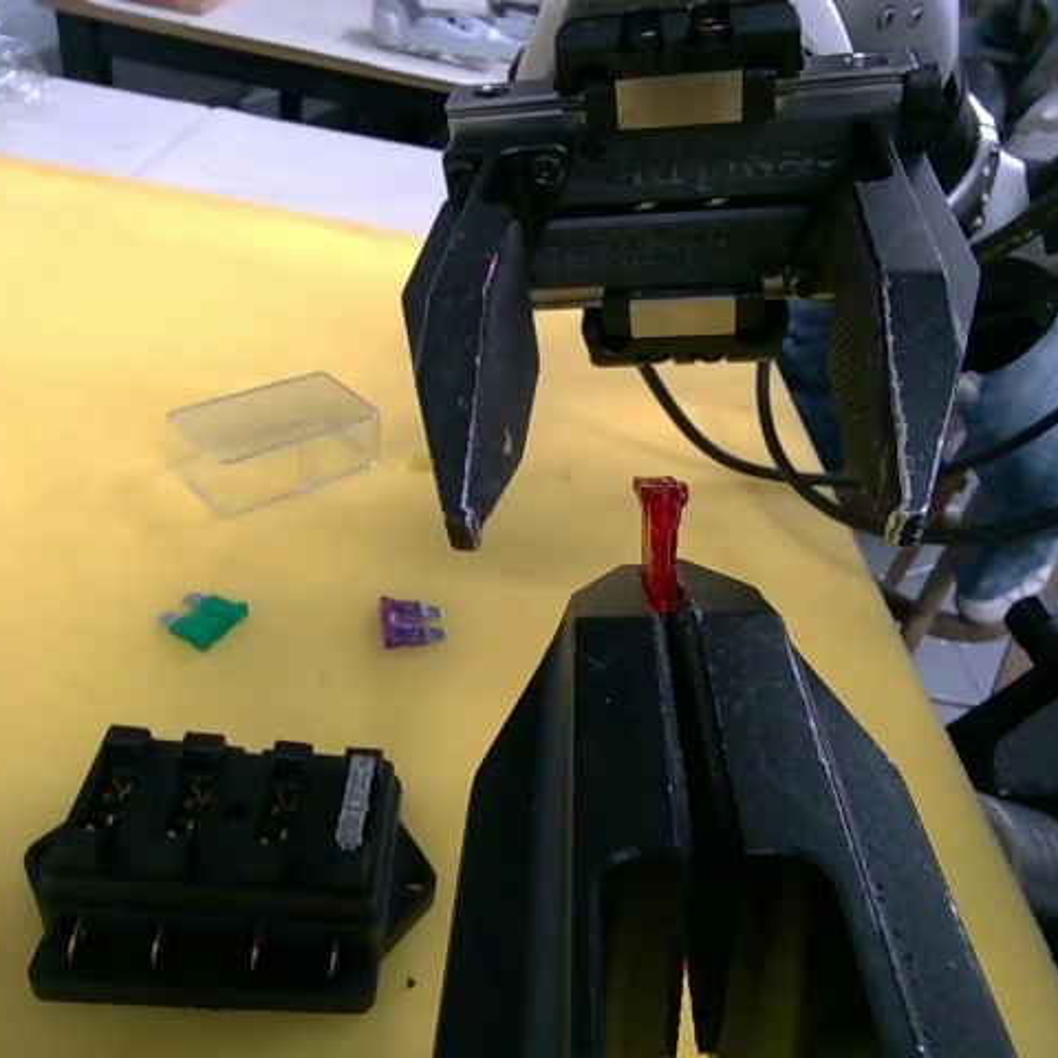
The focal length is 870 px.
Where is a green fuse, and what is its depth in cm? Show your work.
Pixel: (208, 620)
Edges: (180, 638), (226, 597)
Size in pixels = sqrt((226 - 180)**2 + (638 - 597)**2) = 62 px
Physical size ~ 1.7 cm
Depth = focal length * physical size / size in pixels = 870 * 1.7 / 62 = 23.9 cm
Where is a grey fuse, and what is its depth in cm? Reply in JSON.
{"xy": [355, 805], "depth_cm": 16.9}
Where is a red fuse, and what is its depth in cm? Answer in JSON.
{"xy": [655, 541], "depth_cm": 9.0}
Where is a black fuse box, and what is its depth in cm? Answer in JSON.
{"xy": [217, 862], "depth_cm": 16.1}
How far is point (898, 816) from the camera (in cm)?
6.3
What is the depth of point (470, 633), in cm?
26.0
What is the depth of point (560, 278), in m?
0.15
